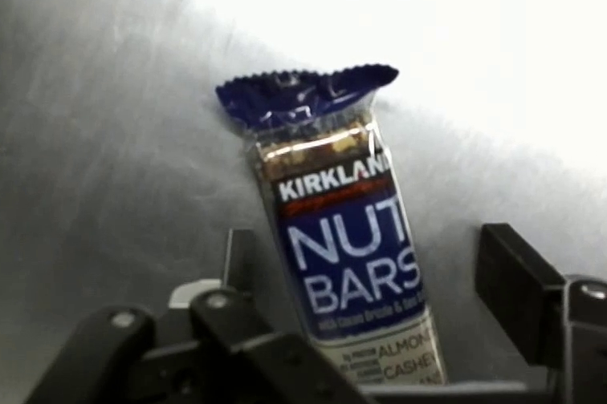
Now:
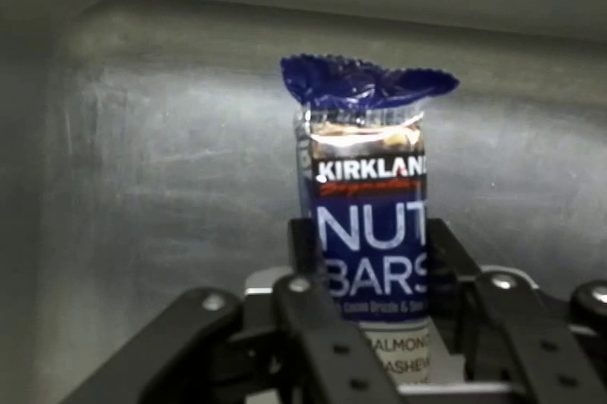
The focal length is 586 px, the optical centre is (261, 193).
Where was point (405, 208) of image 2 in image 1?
moved
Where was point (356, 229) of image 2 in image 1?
moved
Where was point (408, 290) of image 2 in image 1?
moved
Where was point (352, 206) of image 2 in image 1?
moved
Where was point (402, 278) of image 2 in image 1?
moved
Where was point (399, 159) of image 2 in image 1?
moved
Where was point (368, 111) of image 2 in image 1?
moved
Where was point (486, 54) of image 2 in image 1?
out of view
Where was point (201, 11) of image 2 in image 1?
out of view
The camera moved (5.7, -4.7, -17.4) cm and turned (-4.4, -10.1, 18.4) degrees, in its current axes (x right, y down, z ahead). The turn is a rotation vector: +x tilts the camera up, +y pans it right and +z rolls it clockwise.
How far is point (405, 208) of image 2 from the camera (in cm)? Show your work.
In image 1: it moved, so can't triangulate
Estimated depth ≈ 15.4 cm
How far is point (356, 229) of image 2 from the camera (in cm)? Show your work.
In image 1: it moved, so can't triangulate
Estimated depth ≈ 15.4 cm
